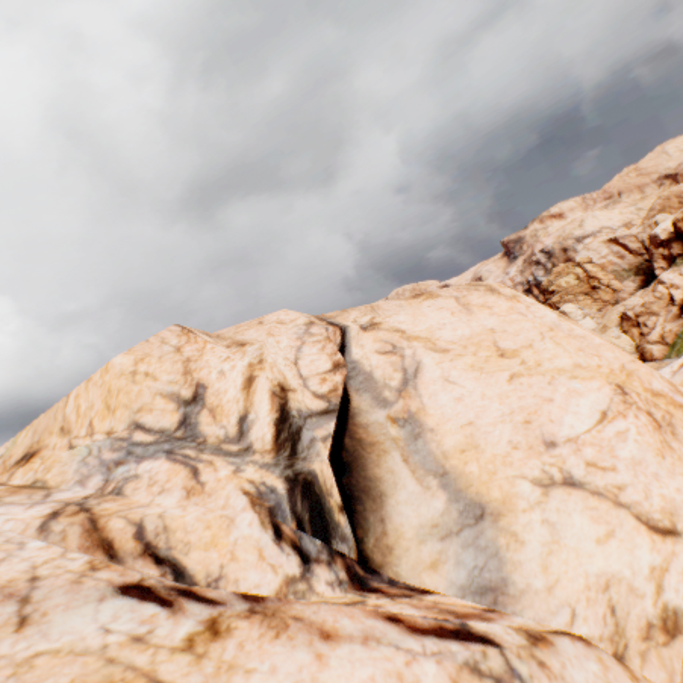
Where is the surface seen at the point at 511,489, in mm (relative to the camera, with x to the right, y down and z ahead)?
(2999, 2643, 9261)

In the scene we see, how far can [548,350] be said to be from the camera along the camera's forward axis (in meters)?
12.3

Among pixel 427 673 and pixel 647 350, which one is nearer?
pixel 427 673

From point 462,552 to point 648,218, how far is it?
2146 inches

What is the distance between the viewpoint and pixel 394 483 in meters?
9.28

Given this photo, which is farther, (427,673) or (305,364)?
(305,364)

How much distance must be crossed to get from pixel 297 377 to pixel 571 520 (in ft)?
17.5

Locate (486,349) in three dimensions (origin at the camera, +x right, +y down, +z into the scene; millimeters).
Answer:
(3470, 154, 12166)

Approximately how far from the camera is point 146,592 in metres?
4.34

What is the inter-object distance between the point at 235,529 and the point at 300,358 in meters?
4.40

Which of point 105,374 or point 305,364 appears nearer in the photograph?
point 105,374

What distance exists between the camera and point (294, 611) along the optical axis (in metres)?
4.43

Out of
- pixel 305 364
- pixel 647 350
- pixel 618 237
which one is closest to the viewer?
pixel 305 364

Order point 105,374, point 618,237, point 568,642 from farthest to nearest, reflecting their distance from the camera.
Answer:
1. point 618,237
2. point 105,374
3. point 568,642

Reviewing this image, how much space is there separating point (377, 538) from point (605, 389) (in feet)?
20.8

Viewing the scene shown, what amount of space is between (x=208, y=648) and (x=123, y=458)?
169 inches

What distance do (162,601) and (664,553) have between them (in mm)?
8249

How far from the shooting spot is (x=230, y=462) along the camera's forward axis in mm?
7430

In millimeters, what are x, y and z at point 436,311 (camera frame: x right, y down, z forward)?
(2585, -868, 13699)

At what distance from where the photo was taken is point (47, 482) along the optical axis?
6793mm

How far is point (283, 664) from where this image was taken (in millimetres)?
3688

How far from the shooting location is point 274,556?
6.13m

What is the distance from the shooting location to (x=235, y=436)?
26.1 ft
